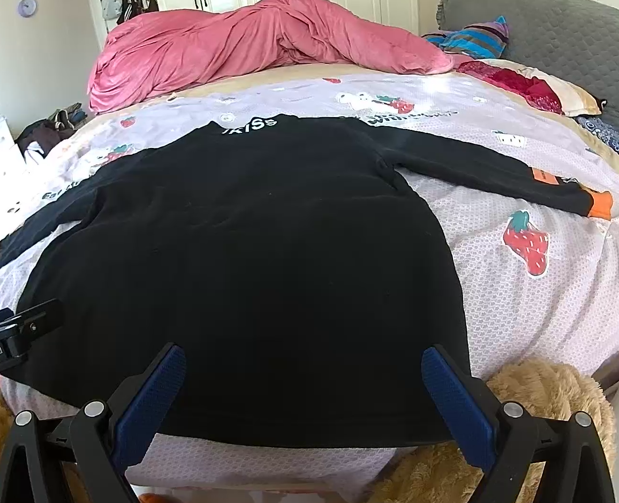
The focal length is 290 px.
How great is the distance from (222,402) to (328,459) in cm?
7.9

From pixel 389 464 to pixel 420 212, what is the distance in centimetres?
19.4

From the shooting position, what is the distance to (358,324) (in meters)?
0.174

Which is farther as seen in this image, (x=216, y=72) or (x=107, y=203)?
(x=216, y=72)

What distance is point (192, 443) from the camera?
0.155m

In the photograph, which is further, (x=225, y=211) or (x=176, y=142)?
(x=176, y=142)

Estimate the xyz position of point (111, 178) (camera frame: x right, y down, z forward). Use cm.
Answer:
(-31.6, -12.2, 38.0)

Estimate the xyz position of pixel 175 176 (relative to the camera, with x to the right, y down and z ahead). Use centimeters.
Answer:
(-17.8, -10.3, 35.4)

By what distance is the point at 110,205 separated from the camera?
0.318m

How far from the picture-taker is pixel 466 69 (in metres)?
0.992

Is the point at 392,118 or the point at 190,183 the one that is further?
the point at 392,118

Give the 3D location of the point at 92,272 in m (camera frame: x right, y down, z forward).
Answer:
(-0.207, 0.017, 0.222)

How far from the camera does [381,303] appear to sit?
0.181 meters

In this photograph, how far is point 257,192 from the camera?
11.74 inches

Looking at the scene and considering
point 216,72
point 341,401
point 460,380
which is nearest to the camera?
point 460,380

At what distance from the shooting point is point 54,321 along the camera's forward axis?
0.443 feet

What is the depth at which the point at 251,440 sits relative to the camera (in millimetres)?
152

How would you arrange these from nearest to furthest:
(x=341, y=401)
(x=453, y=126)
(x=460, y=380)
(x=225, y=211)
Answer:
(x=460, y=380) < (x=341, y=401) < (x=225, y=211) < (x=453, y=126)

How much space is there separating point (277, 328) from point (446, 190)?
228mm

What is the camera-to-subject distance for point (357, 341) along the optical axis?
0.168m

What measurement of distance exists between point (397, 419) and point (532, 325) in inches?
4.96

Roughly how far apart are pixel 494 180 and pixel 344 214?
0.647ft

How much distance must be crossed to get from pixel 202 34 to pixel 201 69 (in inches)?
6.83
